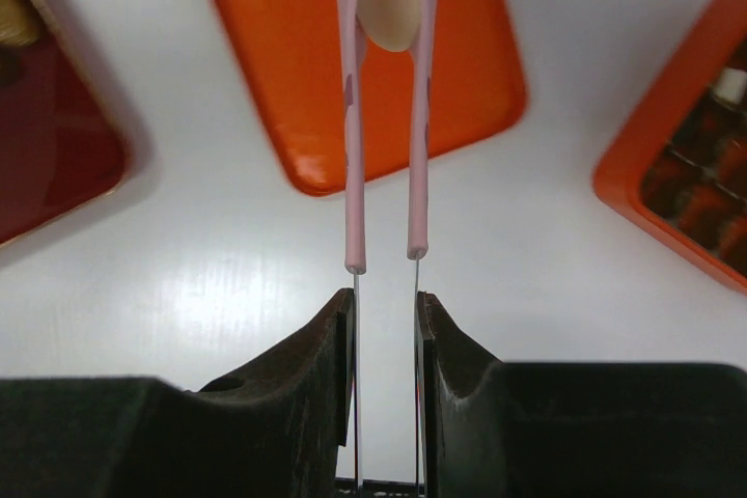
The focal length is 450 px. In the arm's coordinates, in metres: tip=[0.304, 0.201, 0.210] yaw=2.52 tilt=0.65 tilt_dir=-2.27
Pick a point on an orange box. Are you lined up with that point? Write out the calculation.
Orange box: at (720, 31)
Going straight down, the gripper lands at: (384, 212)
Error right in the picture ≈ 0.222 m
Error up in the picture ≈ 0.125 m
Picture right, in the arm's axes = (cos(yaw), sin(yaw)) = (cos(2.52), sin(2.52)) = (-0.813, 0.582)
Picture up, in the arm's axes = (-sin(yaw), cos(yaw)) = (-0.582, -0.813)
Move = error right * picture right + error up * picture up = 0.222 * (-0.813, 0.582) + 0.125 * (-0.582, -0.813) = (-0.253, 0.028) m
Target = tip + move = (0.304, 0.201) + (-0.253, 0.028) = (0.051, 0.229) m
Length of the move = sqrt((-0.253)^2 + 0.028^2) = 0.255 m
Lined up (within 0.02 m)? 0.255 >= 0.02, so no
